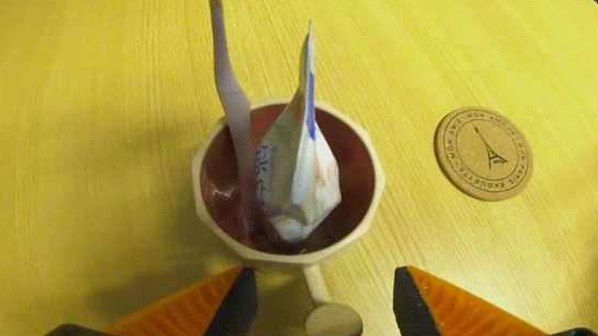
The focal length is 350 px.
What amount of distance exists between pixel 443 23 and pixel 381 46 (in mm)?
90

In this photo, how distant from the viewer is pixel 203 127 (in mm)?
254

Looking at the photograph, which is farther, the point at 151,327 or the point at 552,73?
the point at 552,73

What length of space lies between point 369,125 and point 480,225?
12.2 cm

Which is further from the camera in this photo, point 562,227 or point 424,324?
point 562,227

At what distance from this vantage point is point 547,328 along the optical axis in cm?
19.0

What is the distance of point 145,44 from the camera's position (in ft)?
0.942

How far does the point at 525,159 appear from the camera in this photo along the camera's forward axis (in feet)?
0.819

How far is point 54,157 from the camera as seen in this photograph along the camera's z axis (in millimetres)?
240

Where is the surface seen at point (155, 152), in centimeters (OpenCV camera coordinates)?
(-10.7, -1.1, 24.4)

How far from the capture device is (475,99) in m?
0.275

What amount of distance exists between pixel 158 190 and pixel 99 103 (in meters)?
0.110

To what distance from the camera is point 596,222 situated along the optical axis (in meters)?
0.224

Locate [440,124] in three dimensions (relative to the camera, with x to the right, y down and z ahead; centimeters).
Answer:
(11.4, -3.9, 26.4)

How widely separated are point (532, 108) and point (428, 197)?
0.511 ft

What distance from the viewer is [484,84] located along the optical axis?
28.3cm

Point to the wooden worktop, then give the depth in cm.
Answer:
(73, 136), 24.8 cm

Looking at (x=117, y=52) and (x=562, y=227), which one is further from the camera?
(x=117, y=52)
